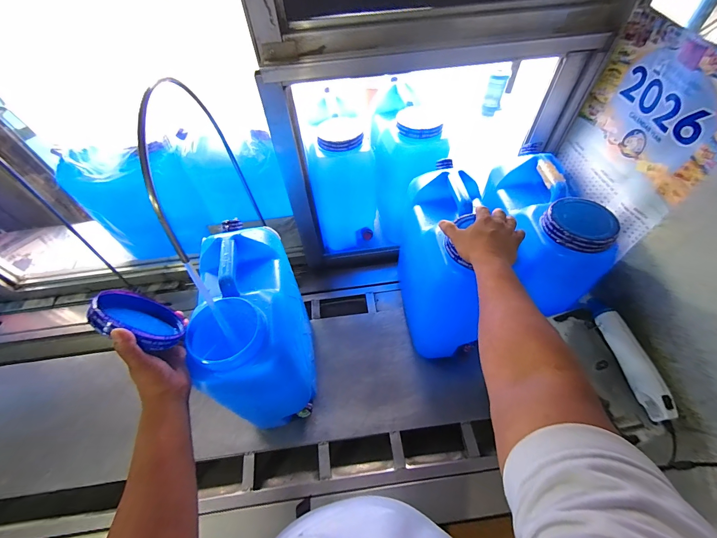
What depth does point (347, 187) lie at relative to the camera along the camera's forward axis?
891 mm

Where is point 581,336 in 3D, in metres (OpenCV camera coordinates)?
(0.431, 0.131, 0.613)

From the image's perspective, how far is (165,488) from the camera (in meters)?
0.372

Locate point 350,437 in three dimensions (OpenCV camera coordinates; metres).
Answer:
(-0.020, 0.398, 0.751)

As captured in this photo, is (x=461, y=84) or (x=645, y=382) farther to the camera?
(x=461, y=84)

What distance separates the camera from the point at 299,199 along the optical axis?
0.825m

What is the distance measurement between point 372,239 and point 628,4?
764 millimetres

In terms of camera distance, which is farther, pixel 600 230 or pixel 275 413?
pixel 275 413

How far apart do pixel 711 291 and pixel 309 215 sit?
0.782 meters

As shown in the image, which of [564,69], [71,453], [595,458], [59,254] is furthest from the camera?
[59,254]

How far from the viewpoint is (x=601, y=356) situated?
1.926 ft

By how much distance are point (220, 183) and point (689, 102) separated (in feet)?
3.240

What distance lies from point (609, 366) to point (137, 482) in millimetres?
747

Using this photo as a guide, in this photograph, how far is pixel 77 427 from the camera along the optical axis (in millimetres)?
780

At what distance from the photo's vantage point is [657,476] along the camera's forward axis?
20.9 cm

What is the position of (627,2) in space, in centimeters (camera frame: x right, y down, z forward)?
(47.4, -47.1, 56.0)

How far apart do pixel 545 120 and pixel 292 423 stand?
932mm

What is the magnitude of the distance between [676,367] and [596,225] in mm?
262

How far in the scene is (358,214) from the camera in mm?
989

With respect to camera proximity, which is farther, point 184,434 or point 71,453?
point 71,453

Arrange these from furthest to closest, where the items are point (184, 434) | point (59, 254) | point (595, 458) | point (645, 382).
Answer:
1. point (59, 254)
2. point (645, 382)
3. point (184, 434)
4. point (595, 458)

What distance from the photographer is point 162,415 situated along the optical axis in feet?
1.329

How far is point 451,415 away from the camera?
755 mm
